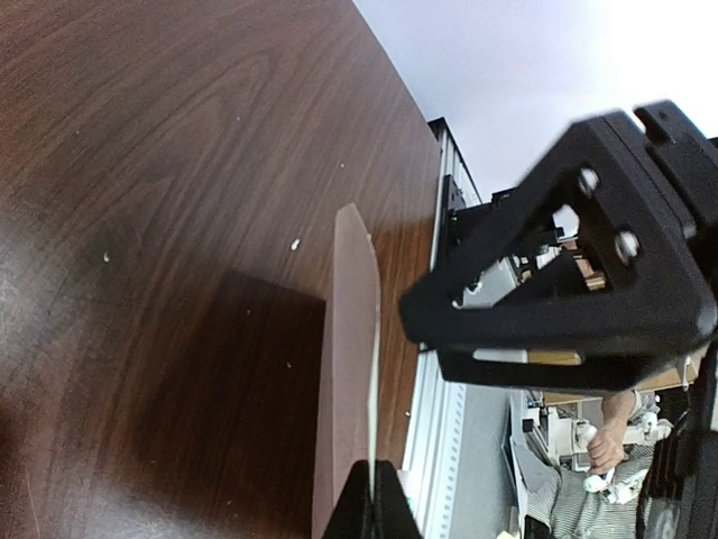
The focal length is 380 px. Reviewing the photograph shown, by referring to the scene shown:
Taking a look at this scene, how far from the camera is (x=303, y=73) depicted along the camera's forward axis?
0.280 meters

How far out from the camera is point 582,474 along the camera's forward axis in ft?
2.803

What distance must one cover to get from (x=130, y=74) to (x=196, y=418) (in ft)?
0.571

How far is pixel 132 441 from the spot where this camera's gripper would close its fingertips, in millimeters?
105

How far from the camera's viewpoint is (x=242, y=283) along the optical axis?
7.75 inches

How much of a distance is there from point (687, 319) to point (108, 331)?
0.187 m

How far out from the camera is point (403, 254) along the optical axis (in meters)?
0.373

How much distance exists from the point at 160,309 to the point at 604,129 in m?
0.180

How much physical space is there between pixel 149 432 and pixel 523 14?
0.610 metres

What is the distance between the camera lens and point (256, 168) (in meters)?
0.219

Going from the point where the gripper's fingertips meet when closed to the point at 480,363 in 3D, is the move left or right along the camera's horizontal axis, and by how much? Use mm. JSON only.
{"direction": "right", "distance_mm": 43}

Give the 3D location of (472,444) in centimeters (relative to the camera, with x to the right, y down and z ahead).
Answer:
(13.4, 20.9, 44.3)

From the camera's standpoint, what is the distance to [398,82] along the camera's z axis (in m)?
0.468

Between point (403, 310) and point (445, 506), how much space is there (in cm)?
34.7

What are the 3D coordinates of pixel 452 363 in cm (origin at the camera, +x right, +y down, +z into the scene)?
(3.4, 3.3, 14.7)

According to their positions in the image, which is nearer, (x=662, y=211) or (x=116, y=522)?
(x=662, y=211)

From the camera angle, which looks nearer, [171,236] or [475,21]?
[171,236]

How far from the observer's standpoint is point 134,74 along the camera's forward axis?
0.488 ft

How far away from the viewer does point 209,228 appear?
183mm

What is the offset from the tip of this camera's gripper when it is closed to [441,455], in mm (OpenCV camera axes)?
(74, 128, 267)

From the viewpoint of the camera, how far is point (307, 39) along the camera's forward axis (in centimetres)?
29.4

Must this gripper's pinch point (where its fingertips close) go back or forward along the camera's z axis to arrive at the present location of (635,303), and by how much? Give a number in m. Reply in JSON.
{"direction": "back", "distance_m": 0.024}

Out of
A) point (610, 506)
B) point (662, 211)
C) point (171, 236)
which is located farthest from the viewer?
point (610, 506)

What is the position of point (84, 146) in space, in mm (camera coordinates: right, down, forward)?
(-124, -59, 126)

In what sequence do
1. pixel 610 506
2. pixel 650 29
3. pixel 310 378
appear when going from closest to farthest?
pixel 310 378 → pixel 650 29 → pixel 610 506

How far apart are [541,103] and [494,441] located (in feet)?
1.785

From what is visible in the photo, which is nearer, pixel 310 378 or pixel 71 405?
pixel 71 405
